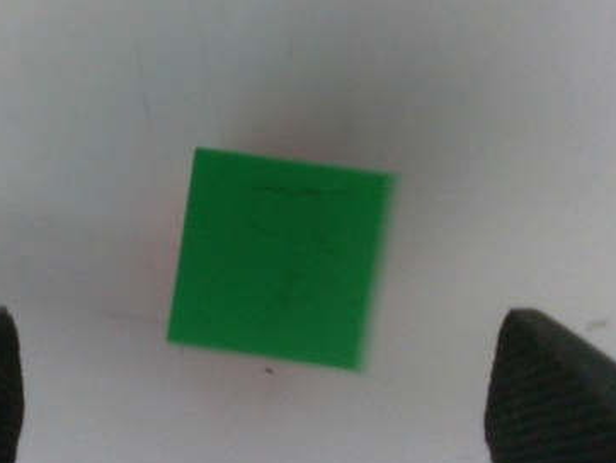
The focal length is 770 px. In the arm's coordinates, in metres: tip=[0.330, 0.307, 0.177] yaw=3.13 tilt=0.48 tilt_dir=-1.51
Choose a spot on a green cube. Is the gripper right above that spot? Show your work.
Green cube: at (279, 256)
Spot straight below the gripper: (250, 330)
Gap right in the picture ≈ 0.007 m
Gap up in the picture ≈ 0.018 m
Picture right, in the arm's axes = (cos(yaw), sin(yaw)) = (cos(3.13), sin(3.13)) = (-1.000, 0.012)
Picture up, in the arm's axes = (-sin(yaw), cos(yaw)) = (-0.012, -1.000)
Move = gap right · picture right + gap up · picture up = 0.007 · (-1.000, 0.012) + 0.018 · (-0.012, -1.000) = (-0.007, -0.018) m
Target = tip + move = (0.330, 0.307) + (-0.007, -0.018) = (0.323, 0.289) m
Distance to move = √((-0.007)² + (-0.018)²) = 0.019 m
Lined up (within 0.02 m)? 0.019 < 0.02, so yes
